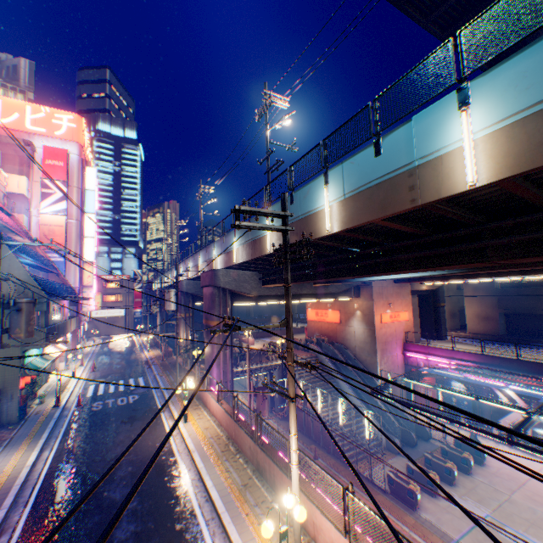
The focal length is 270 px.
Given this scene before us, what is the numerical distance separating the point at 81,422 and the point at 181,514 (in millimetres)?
11083

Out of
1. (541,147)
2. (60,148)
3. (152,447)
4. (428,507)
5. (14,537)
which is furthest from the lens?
(60,148)

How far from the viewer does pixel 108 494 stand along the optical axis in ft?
33.4

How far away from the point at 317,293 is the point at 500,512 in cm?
1892

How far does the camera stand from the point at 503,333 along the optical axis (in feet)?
133

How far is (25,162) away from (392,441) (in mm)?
47775

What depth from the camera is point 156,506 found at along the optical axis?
946 centimetres

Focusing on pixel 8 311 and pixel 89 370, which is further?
pixel 89 370

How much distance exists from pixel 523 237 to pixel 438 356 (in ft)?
77.2

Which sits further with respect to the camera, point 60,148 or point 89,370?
point 60,148

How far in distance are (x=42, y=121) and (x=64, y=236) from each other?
50.7 feet

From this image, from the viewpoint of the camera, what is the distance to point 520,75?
560cm

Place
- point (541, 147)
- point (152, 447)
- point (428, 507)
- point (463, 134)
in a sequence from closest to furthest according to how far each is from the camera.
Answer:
point (541, 147)
point (463, 134)
point (152, 447)
point (428, 507)

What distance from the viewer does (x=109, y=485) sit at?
34.9ft

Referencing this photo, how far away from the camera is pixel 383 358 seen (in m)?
29.2

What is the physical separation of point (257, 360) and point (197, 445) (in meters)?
16.1

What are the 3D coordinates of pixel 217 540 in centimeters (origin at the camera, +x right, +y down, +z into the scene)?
(-160, 798, 807)

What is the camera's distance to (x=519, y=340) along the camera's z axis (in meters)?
36.2

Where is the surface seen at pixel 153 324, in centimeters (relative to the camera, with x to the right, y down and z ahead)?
(-3319, 1487, 7612)

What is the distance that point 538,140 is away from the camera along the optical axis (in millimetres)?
5375

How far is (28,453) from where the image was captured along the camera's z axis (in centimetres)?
1275

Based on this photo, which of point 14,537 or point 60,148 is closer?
point 14,537

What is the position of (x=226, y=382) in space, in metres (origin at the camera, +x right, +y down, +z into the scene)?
(-3.64, 8.87, 21.75)
